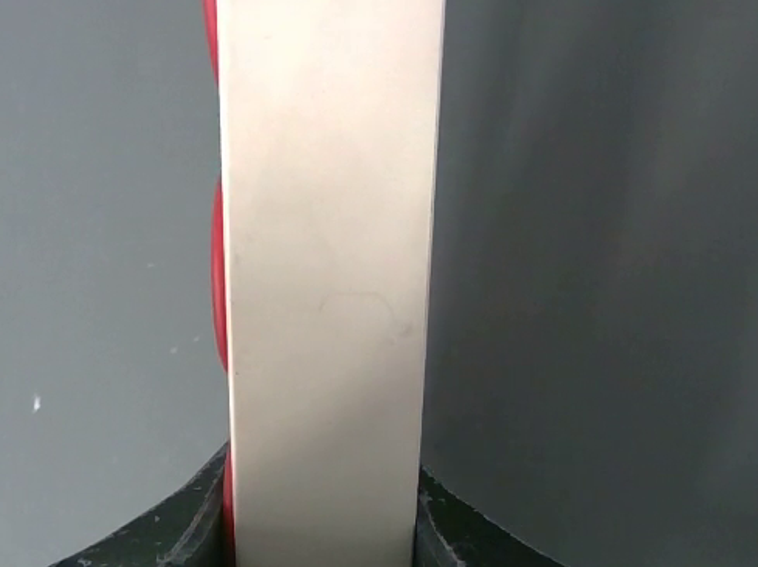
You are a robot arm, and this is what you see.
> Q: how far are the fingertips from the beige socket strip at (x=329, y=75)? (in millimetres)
approximately 92 millimetres
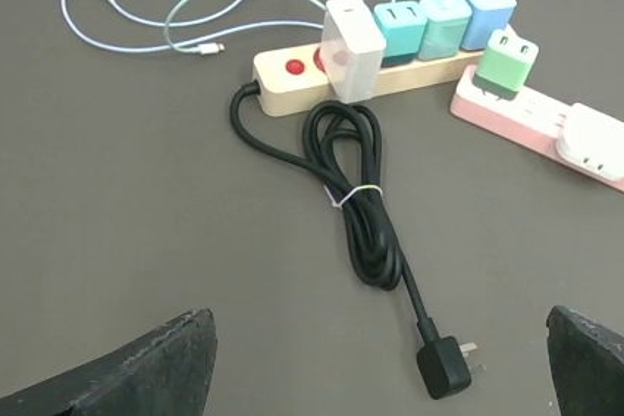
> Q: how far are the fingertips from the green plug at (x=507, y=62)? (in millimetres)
approximately 374 millimetres
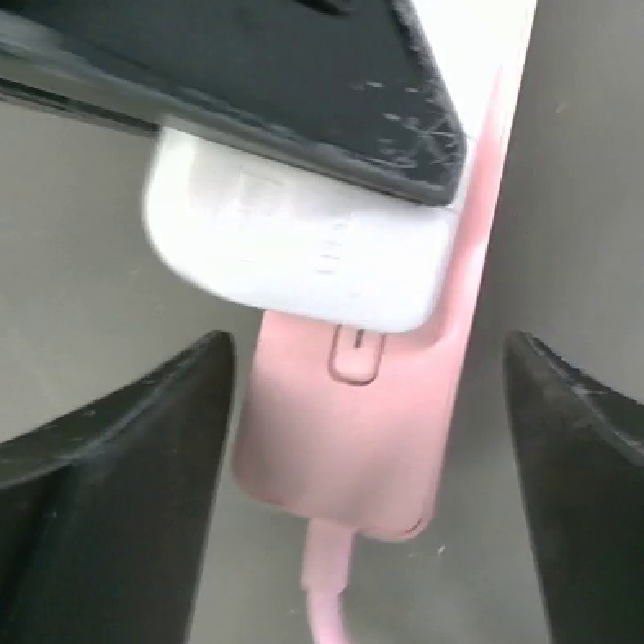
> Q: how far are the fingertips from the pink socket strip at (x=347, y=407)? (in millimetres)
approximately 24 millimetres
